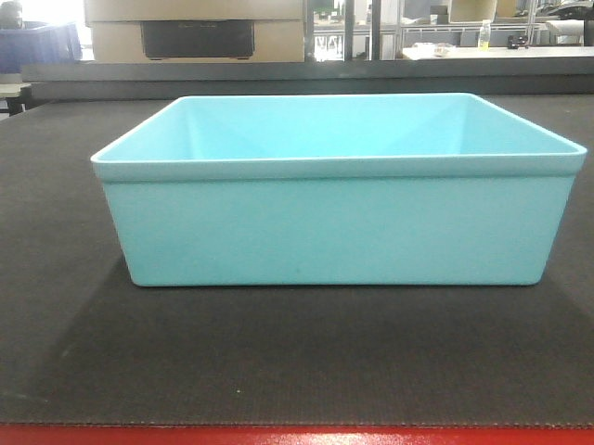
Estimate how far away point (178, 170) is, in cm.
29.2
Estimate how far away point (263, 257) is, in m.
0.33
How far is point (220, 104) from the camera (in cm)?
50.9
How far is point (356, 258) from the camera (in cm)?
32.2
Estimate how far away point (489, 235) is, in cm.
31.2
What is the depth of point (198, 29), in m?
1.03
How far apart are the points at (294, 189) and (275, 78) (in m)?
0.80
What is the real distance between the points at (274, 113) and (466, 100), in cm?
21.1
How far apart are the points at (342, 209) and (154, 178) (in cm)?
12.5
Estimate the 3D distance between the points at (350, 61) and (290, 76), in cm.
13.6
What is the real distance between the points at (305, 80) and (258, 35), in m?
0.15
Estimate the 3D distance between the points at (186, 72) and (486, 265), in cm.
89.4
